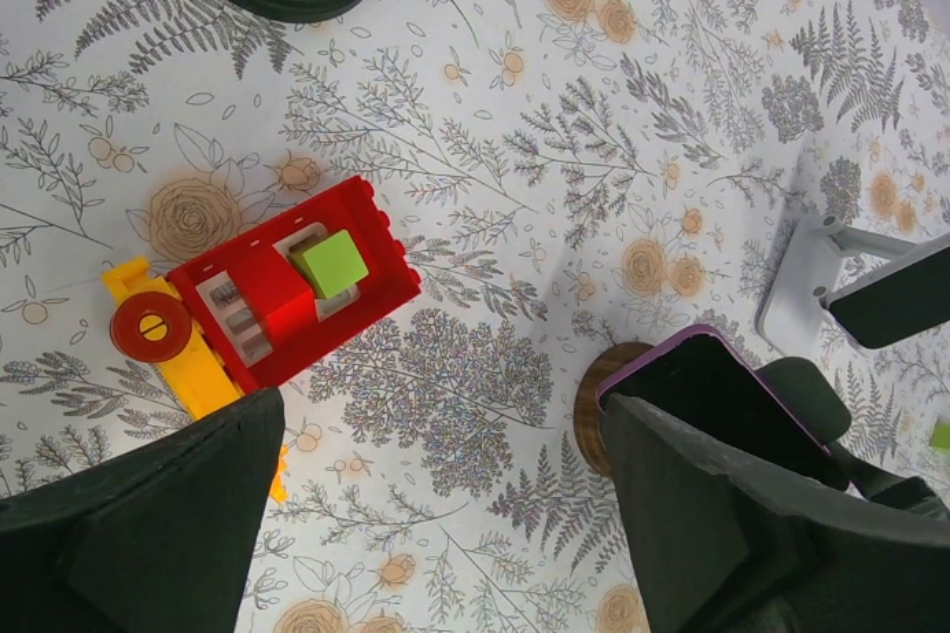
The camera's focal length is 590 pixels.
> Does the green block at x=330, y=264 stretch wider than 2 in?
no
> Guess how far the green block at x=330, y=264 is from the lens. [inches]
around 10.8 in
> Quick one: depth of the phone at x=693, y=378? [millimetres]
around 296 mm
